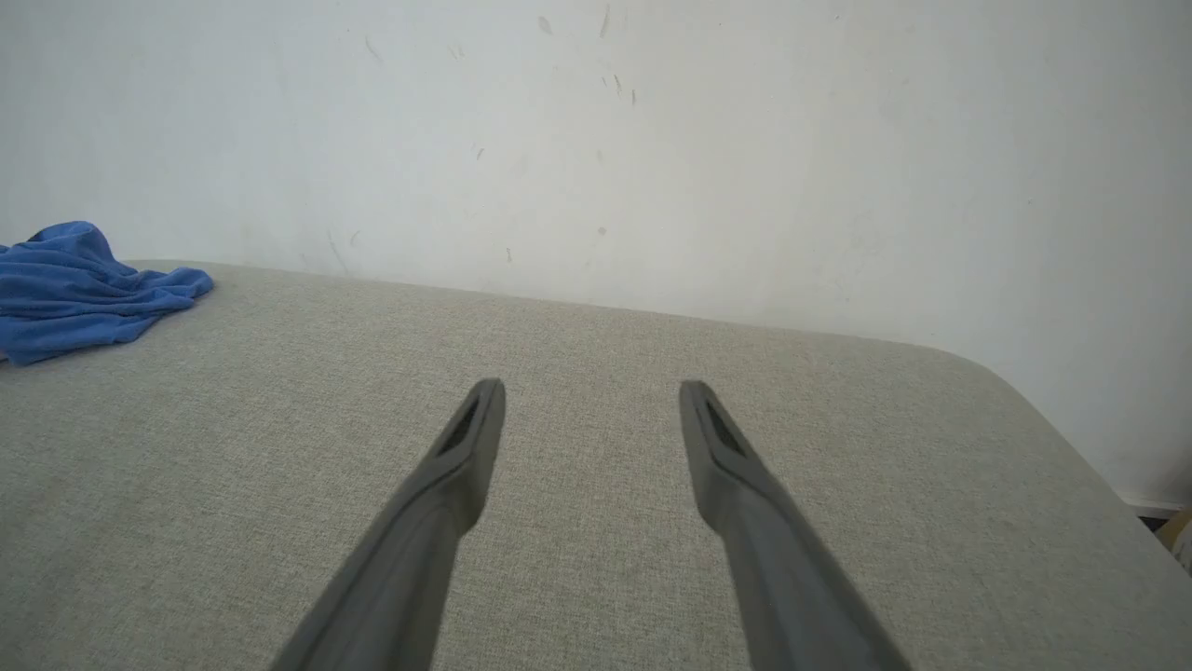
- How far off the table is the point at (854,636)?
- It's 17.4 cm up.
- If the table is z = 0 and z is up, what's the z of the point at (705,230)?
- It's 4.4 cm up.
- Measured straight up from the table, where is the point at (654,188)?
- Its height is 8.5 cm.
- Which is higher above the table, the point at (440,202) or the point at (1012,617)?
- It's the point at (440,202).
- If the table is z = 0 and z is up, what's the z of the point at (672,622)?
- It's 0.0 cm up.
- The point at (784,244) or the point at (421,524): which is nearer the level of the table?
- The point at (784,244) is lower.
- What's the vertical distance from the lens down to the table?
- It's 22.9 cm up.
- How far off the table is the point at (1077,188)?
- Its height is 14.8 cm.
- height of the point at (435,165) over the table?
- Its height is 8.0 cm.
